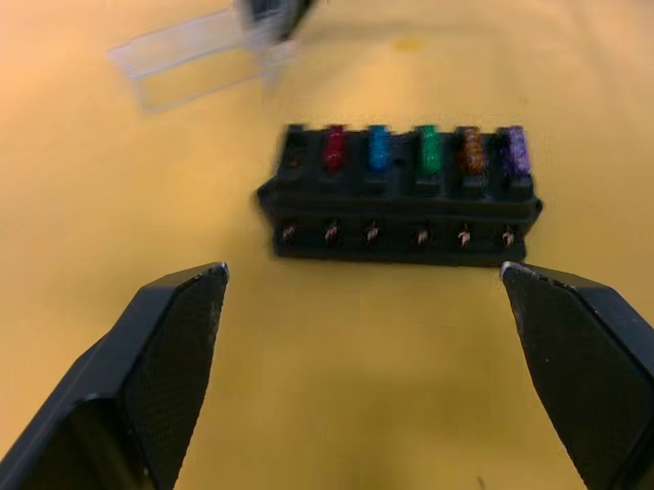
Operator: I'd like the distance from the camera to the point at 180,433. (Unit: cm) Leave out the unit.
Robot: 7
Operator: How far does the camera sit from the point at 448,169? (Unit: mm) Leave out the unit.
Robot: 149
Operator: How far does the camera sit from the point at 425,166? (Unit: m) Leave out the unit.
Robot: 0.14
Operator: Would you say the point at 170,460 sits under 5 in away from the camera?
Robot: Yes
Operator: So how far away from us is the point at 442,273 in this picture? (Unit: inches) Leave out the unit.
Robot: 6
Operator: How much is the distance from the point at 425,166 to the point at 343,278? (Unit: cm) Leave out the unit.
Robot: 5
